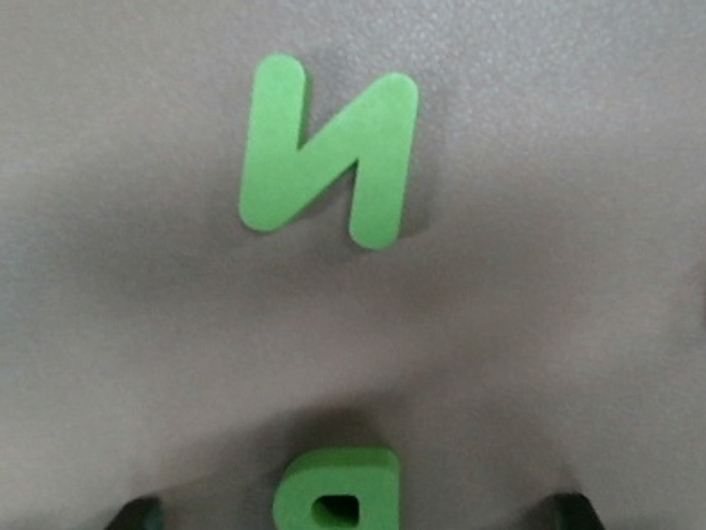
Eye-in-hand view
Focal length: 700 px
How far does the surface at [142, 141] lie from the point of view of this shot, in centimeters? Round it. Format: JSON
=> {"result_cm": 13}
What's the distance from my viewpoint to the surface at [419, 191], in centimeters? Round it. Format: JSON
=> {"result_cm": 13}
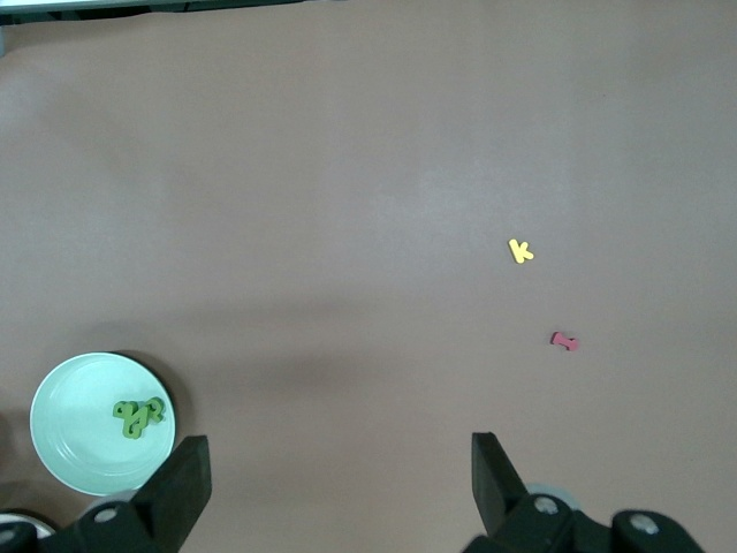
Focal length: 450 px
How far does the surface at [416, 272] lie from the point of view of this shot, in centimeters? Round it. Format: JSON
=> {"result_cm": 60}
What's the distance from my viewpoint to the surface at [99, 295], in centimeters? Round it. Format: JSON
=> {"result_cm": 62}
